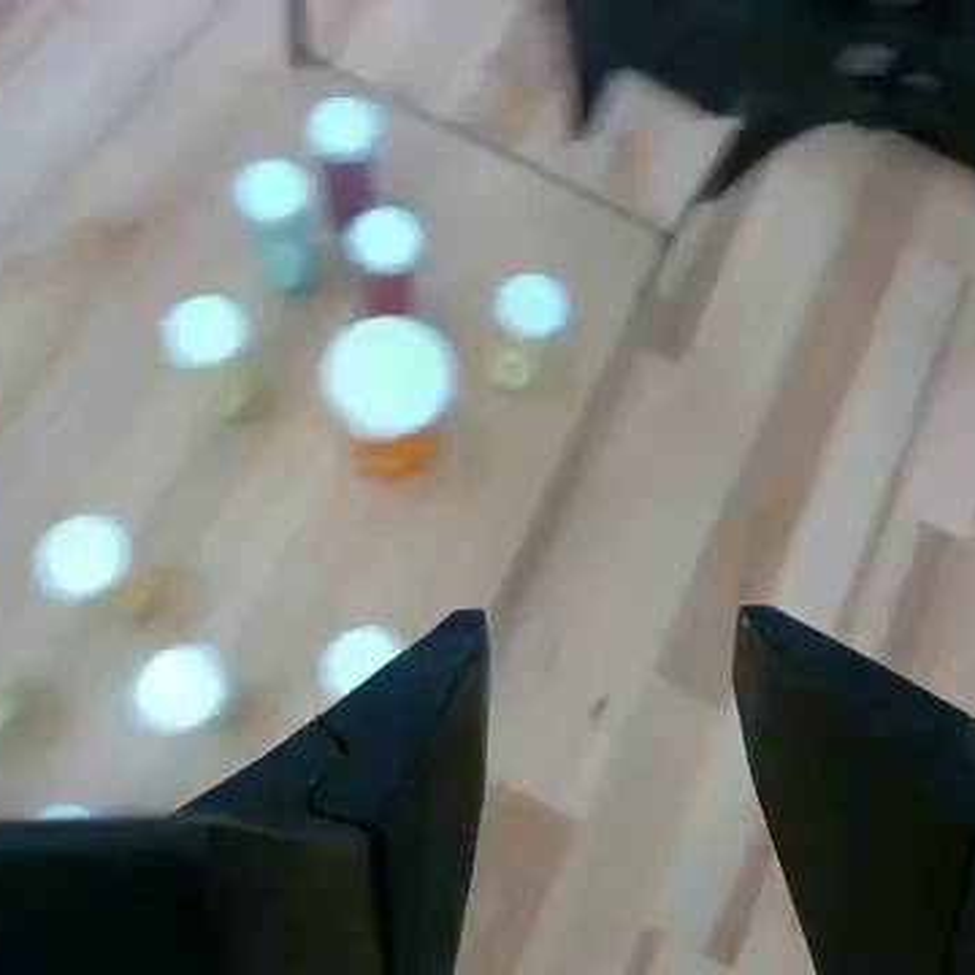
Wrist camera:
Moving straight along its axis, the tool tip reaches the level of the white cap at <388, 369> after 0.22 metres.
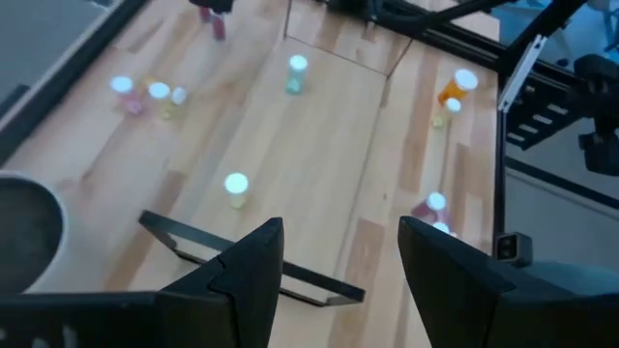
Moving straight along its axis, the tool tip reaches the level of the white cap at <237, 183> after 0.24 metres.
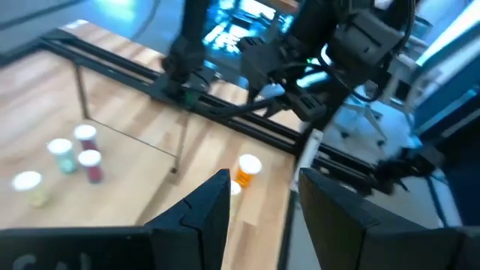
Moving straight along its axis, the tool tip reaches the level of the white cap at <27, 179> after 0.18 metres.
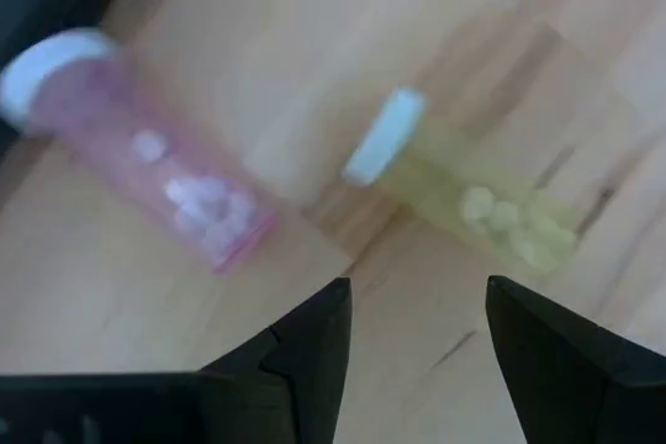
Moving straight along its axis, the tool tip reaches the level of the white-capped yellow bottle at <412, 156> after 0.02 metres.
